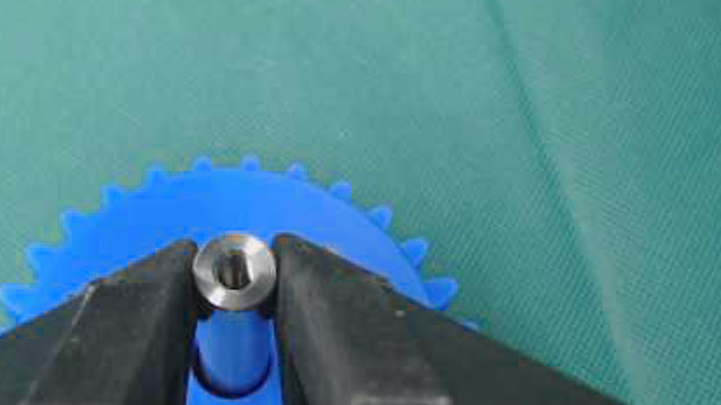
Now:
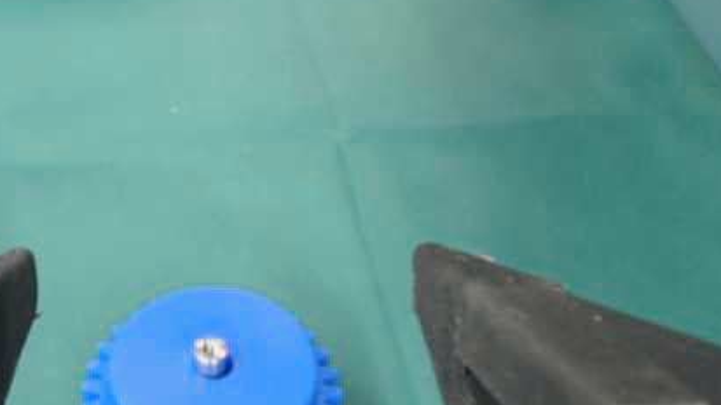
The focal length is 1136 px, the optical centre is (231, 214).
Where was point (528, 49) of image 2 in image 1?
out of view
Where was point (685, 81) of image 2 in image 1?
out of view
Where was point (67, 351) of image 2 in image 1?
out of view
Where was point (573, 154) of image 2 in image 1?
out of view
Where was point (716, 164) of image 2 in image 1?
out of view
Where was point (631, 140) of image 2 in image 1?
out of view
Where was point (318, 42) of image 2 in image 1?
out of view
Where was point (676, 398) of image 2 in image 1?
on the gripper
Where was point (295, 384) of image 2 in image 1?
out of view
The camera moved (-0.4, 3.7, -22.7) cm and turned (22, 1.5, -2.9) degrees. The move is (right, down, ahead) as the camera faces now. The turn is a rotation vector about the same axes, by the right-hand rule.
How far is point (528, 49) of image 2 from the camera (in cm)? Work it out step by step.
Same point in image 1: out of view, so can't triangulate
Depth by eye ≈ 55.1 cm
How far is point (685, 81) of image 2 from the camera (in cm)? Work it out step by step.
Same point in image 1: out of view, so can't triangulate
Depth by eye ≈ 54.0 cm
